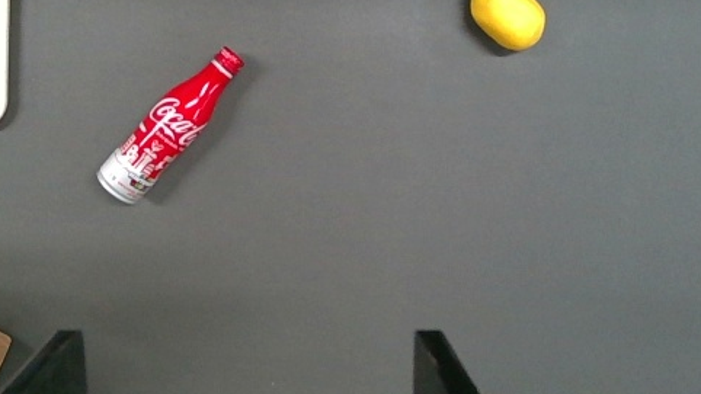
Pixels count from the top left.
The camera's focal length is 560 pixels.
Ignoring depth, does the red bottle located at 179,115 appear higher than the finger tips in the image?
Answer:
Yes
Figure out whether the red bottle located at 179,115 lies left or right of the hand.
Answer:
Left
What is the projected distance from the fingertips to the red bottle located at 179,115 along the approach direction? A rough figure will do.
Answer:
42 centimeters
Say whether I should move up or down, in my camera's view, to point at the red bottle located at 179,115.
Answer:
Up
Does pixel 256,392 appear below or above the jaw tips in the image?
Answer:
Below
